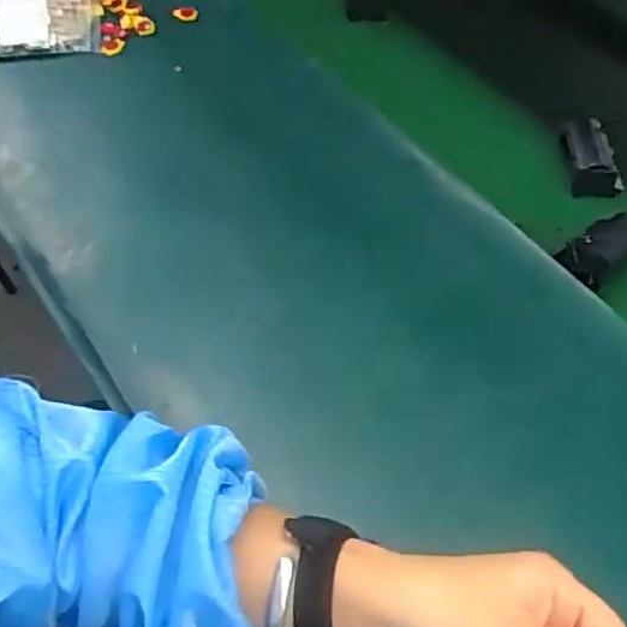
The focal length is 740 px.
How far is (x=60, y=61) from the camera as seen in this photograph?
0.80m

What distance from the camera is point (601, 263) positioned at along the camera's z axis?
58.8 cm

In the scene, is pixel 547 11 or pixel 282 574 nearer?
pixel 282 574

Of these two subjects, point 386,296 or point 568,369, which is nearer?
point 568,369

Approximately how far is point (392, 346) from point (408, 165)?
199 mm

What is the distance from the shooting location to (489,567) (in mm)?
357

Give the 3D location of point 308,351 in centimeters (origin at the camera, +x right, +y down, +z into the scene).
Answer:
(-0.4, 3.0, 58.4)

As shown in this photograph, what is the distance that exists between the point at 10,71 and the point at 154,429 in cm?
56.6

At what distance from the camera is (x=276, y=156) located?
72.7 centimetres

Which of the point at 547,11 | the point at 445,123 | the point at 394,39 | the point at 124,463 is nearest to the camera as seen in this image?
the point at 124,463

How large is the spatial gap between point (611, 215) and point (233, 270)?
33.2cm

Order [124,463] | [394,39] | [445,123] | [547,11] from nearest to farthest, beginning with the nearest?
1. [124,463]
2. [445,123]
3. [394,39]
4. [547,11]

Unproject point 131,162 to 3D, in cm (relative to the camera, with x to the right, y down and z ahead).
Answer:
(-18.0, -15.0, 73.0)

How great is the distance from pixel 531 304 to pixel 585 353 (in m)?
0.06

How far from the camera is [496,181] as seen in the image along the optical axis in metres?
0.70

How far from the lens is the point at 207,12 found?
836mm

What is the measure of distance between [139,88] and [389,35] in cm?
27.9

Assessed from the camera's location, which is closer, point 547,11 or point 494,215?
point 494,215

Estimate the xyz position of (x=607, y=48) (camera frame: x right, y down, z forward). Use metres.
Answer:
(0.335, -0.303, 0.821)

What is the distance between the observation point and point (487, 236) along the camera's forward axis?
1.998 feet

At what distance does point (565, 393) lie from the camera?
0.53m

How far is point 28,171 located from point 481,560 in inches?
21.42

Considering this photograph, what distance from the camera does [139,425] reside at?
0.40 metres
